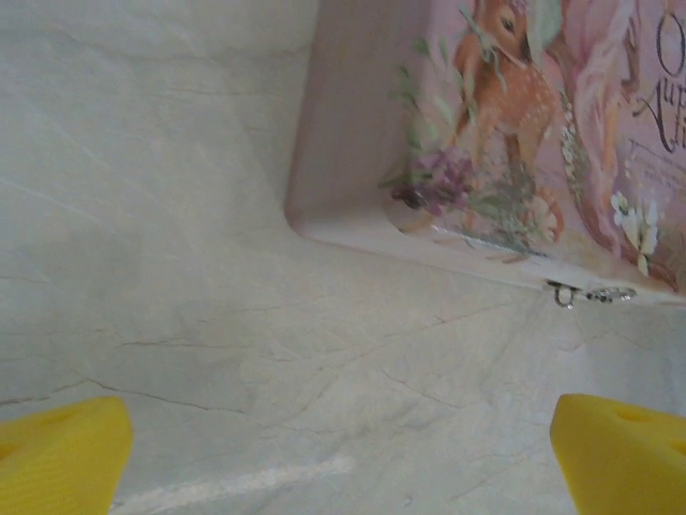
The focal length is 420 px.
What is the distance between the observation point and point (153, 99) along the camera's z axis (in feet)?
0.510

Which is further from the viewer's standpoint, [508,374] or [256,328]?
[508,374]

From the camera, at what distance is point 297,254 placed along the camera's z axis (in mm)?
186

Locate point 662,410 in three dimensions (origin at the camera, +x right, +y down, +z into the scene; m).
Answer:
(0.272, 0.126, 0.347)

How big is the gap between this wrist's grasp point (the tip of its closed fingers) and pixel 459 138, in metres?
0.079

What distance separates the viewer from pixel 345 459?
198 mm

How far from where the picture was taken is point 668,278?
17.8 cm

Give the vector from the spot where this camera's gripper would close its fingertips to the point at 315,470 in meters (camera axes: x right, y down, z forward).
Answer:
(-0.010, 0.061, 0.097)

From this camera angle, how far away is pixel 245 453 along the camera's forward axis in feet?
0.571

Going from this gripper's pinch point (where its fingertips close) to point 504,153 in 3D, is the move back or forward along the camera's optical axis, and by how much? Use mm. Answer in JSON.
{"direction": "forward", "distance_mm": 33}

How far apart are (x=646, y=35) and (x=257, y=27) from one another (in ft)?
0.523

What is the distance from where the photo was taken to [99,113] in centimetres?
14.7

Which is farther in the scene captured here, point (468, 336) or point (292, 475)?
point (468, 336)

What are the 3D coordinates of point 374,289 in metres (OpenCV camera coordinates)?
(0.018, 0.015, 0.206)

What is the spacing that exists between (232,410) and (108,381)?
0.048m

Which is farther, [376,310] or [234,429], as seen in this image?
[376,310]

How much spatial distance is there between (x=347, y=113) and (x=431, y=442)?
175mm

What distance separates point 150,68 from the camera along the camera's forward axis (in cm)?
15.5

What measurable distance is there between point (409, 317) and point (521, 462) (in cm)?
13.1

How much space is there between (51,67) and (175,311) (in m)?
0.094

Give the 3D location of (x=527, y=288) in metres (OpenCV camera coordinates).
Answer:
(0.120, 0.018, 0.263)

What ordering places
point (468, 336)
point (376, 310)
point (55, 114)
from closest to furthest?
point (55, 114)
point (376, 310)
point (468, 336)

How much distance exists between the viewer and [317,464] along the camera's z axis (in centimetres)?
19.0

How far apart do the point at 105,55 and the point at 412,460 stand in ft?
0.739

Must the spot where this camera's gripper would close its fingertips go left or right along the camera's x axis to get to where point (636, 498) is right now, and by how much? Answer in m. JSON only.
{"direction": "right", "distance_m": 0.049}

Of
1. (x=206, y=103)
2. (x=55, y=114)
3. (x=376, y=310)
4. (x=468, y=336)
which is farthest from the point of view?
(x=468, y=336)

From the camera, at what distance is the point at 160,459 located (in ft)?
0.517
